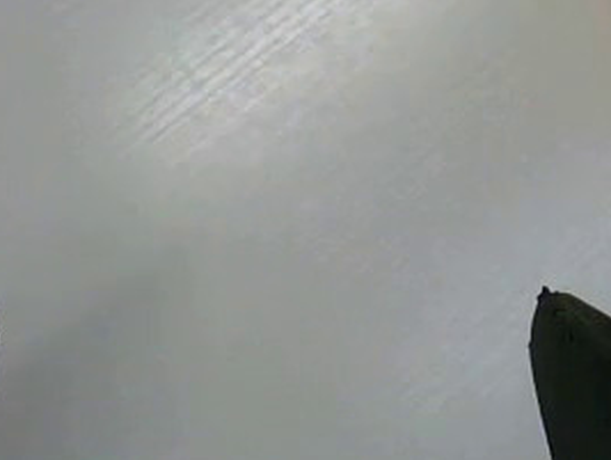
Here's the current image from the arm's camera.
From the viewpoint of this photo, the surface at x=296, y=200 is 0.366 meters away.
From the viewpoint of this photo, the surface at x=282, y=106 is 0.362 meters away.
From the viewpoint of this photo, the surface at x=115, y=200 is 0.347 meters away.
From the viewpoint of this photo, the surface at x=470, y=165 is 0.386 meters away.
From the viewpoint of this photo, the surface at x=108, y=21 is 0.341 meters away.
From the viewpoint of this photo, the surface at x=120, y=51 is 0.343 meters away.
